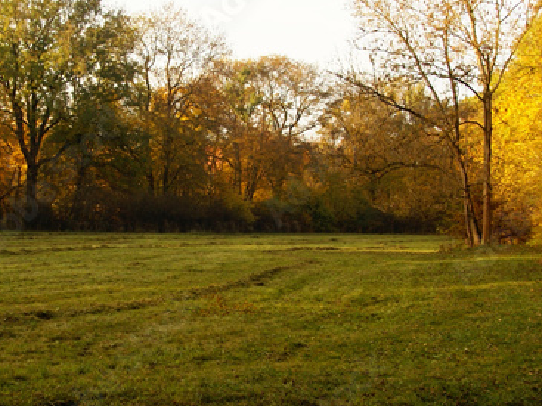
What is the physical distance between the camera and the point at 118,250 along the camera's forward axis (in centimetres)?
2587

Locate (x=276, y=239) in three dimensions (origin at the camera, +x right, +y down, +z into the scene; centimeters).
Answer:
(15, 201, 4008)

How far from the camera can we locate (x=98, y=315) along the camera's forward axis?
11.5 metres

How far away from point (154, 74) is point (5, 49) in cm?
1467

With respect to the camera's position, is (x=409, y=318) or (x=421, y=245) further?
(x=421, y=245)

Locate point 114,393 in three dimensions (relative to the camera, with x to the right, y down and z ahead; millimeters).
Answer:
(-1577, 1890, 7057)

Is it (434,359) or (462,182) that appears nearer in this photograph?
(434,359)

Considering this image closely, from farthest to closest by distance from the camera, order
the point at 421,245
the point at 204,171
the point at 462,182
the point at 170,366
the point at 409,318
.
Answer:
1. the point at 204,171
2. the point at 421,245
3. the point at 462,182
4. the point at 409,318
5. the point at 170,366

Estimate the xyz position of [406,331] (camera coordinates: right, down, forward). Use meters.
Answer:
(2.02, 1.96, 11.44)

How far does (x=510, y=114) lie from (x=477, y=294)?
60.3 ft

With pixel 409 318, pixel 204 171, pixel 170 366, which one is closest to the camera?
pixel 170 366

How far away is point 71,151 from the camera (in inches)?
1728

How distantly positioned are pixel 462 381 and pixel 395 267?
41.9 ft

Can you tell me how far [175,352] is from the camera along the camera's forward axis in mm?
9137

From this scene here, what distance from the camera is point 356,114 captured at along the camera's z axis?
30700 millimetres

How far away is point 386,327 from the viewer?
11750 mm

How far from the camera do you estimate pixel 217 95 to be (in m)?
52.7

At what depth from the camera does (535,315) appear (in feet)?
42.9

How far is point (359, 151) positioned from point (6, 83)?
22491mm

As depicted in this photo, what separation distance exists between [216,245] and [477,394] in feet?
76.6

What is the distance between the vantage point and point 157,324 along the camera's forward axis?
11046 mm

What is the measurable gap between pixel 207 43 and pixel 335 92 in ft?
89.1

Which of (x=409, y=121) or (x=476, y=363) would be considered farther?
(x=409, y=121)
